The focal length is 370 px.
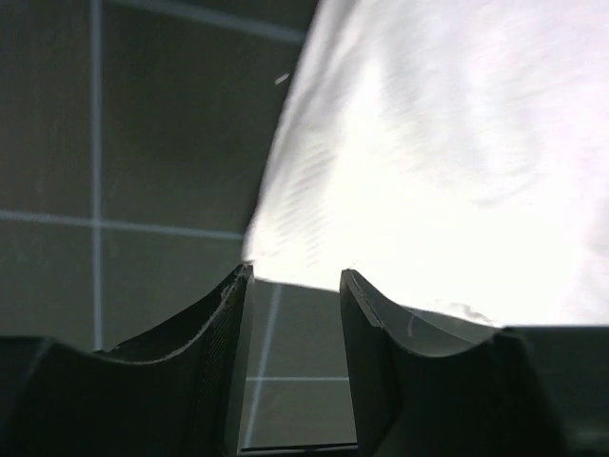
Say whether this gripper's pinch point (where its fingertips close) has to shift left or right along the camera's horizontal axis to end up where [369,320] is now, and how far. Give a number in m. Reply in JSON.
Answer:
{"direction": "right", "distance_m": 0.019}

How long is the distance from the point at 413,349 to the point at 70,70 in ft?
0.616

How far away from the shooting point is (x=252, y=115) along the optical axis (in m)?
0.191

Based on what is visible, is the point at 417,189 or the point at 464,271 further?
the point at 464,271

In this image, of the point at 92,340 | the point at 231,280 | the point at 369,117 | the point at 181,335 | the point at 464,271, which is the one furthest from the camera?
the point at 464,271

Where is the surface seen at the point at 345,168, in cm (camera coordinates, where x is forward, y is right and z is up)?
(21.3, 2.3, 3.5)

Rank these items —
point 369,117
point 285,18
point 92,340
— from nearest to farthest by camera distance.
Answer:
1. point 285,18
2. point 369,117
3. point 92,340

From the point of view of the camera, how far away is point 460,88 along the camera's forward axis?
0.206 meters

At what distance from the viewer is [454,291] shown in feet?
0.873

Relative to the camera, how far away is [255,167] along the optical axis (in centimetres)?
20.3

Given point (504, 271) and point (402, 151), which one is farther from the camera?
point (504, 271)

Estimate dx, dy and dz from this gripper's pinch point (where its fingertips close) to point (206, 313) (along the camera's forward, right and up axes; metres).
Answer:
(-0.055, -0.022, -0.003)

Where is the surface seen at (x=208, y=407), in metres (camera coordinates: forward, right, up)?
(0.075, -0.020, -0.036)

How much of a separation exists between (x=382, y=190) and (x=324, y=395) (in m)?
0.165

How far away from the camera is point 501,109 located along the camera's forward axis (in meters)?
0.216

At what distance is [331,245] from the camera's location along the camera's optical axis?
23.1 cm

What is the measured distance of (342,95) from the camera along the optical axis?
196 millimetres

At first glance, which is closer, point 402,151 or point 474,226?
point 402,151

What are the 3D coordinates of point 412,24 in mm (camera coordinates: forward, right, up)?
(188, 54, 105)

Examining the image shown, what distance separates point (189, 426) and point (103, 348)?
0.198 m

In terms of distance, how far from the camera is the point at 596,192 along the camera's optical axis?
0.254m

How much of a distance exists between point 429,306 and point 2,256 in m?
0.261

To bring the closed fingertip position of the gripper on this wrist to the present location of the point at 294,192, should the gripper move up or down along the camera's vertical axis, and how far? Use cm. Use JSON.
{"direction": "up", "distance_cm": 4.0}

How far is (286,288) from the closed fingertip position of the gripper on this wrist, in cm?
9.1

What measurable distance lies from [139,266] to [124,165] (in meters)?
0.059

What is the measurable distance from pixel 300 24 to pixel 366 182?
9.0 centimetres

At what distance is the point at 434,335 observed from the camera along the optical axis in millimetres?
78
